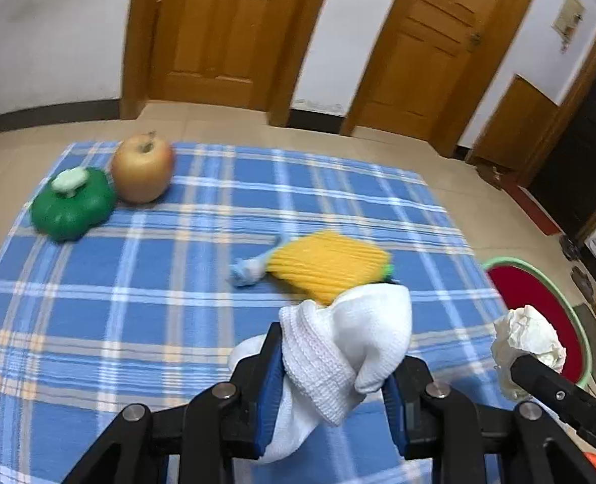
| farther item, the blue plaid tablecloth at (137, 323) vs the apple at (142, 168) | The apple |
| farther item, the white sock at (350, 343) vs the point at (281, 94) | The point at (281, 94) |
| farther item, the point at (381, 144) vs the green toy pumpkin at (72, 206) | The point at (381, 144) |
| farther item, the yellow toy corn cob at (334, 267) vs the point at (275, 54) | The point at (275, 54) |
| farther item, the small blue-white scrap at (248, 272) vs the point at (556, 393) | The small blue-white scrap at (248, 272) |
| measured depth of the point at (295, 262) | 9 inches |
